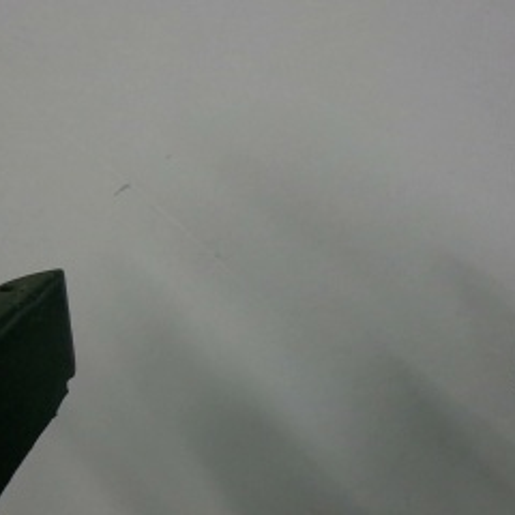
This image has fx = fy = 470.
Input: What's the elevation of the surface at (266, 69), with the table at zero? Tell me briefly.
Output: Its height is 0.0 inches.
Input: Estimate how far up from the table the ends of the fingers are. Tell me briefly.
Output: The tips are 0.9 inches up.
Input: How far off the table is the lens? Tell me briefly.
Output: It's 5.1 inches up.
